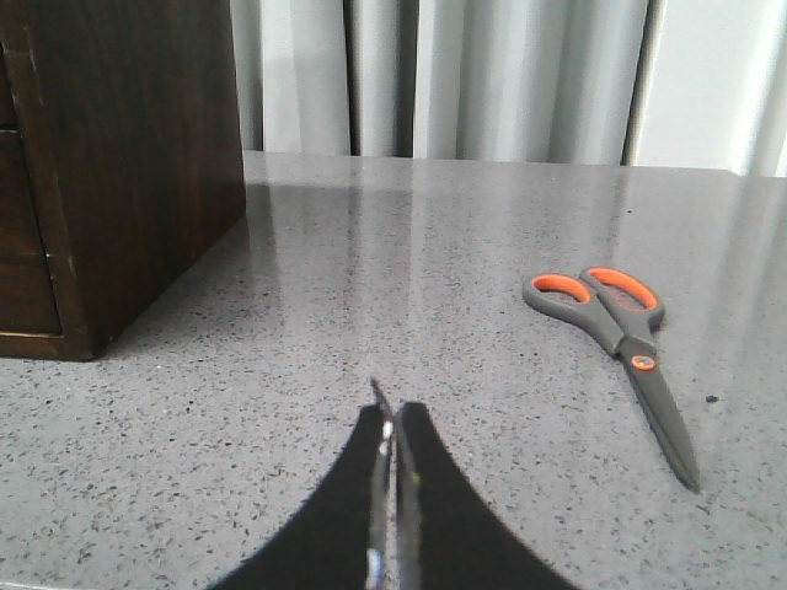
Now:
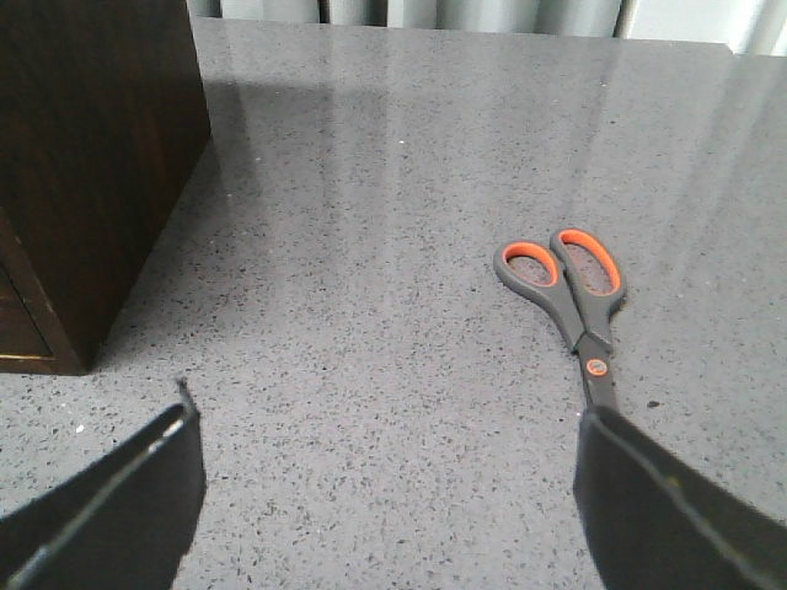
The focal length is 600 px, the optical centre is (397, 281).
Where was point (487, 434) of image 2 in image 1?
[526, 418]
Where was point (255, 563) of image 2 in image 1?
[255, 518]
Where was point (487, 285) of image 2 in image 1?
[516, 310]
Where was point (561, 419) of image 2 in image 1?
[609, 409]
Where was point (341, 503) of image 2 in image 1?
hidden
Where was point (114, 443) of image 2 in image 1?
[111, 413]
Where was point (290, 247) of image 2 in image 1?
[315, 281]
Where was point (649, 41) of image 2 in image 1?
[656, 167]
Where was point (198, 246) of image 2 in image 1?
[223, 278]
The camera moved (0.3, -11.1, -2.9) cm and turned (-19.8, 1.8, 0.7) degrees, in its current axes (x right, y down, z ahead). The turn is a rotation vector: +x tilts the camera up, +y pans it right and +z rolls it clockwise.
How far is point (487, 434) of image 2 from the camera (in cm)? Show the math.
Same point in image 1: (526, 418)
Lens distortion: small
Without the rotation = (526, 418) rotated by (19.8, -1.8, -0.7) degrees = (505, 206)
Disparity in y = 206 − 434 = -228 px
Pixels from centre = 206 − 281 = -75 px
Depth = (focal length × move down − pixels from centre × move ahead) ÷ disparity = (600 × (-11.1) − (-75) × (-2.9)) ÷ (-228) = (-6660 − 217.5) ÷ (-228) = -6877.5 ÷ (-228) = 30.2 cm
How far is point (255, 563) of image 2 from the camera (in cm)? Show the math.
Same point in image 1: (255, 518)
Lens distortion: small
Without the rotation = (255, 518) rotated by (19.8, -1.8, -0.7) degrees = (247, 302)
Disparity in y = 302 − 563 = -261 px
Pixels from centre = 302 − 281 = 21 px
Depth = (focal length × move down − pixels from centre × move ahead) ÷ disparity = (600 × (-11.1) − 21 × (-2.9)) ÷ (-261) = (-6660 − (-60.9)) ÷ (-261) = -6599.1 ÷ (-261) = 25.3 cm
